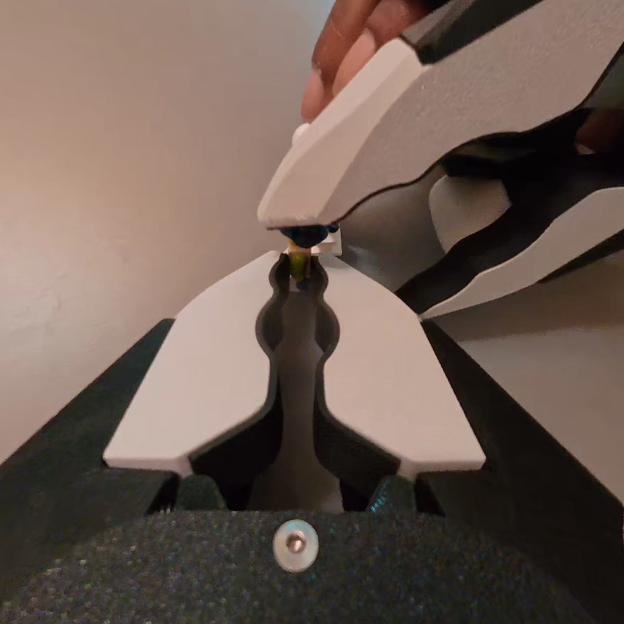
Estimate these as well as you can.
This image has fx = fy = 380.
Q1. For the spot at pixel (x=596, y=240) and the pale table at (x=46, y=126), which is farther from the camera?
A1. the pale table at (x=46, y=126)

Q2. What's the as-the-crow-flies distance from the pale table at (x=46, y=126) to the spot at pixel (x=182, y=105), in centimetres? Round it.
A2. 6 centimetres

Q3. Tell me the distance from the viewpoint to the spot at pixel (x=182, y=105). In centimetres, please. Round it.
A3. 17 centimetres

